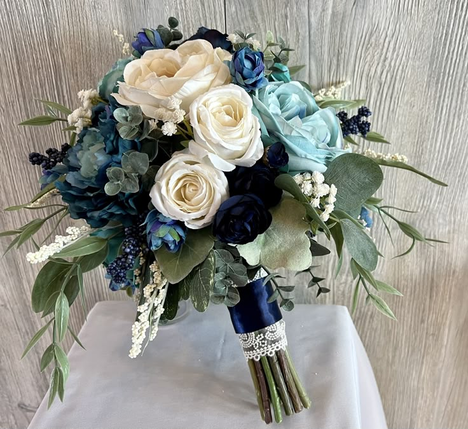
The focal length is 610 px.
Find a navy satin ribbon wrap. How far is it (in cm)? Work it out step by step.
Pixel: (254, 308)
Opposite edges: (240, 333), (269, 282)
Span in the image = √((269 − 240)² + (333 − 282)²) = 59 px
Real span ≈ 6.2 cm
Depth = focal length × real span / span in the image = 610 × 6.2 / 59 = 64.1 cm
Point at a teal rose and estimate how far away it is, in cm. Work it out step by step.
Pixel: (298, 126)
Opposite edges: (262, 89), (331, 160)
Span in the image = √((331 − 262)² + (160 − 89)²) = 99 px
Real span ≈ 9.0 cm
Depth = focal length × real span / span in the image = 610 × 9.0 / 99 = 55.5 cm
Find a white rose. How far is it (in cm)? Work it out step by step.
Pixel: (173, 76)
Opposite edges: (112, 95), (230, 56)
Span in the image = √((230 − 112)² + (95 − 56)²) = 124 px
Real span ≈ 11.0 cm
Depth = focal length × real span / span in the image = 610 × 11.0 / 124 = 54.1 cm
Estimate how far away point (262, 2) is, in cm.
66.7
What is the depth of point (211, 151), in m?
0.517
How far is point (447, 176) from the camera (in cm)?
73.1
